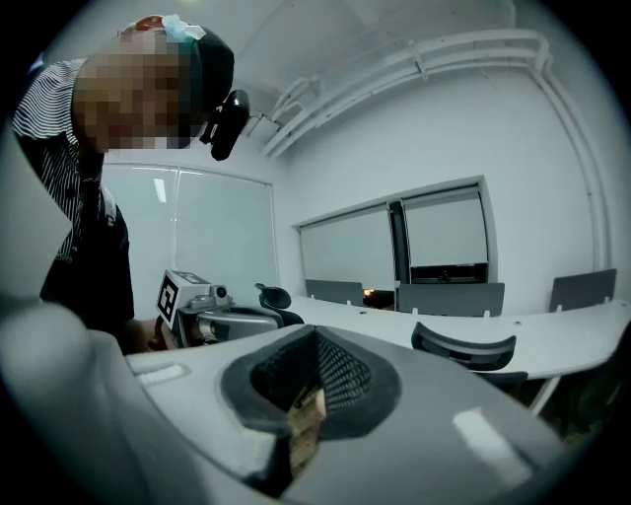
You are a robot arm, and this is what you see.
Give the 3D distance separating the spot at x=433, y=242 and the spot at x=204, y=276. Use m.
Around 2.21 m, point to point.
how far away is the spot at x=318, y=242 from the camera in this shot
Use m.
Depth: 1.95 m.
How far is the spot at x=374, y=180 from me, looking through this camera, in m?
Estimated at 1.29 m.
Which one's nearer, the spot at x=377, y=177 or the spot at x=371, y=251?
The spot at x=377, y=177 is closer.
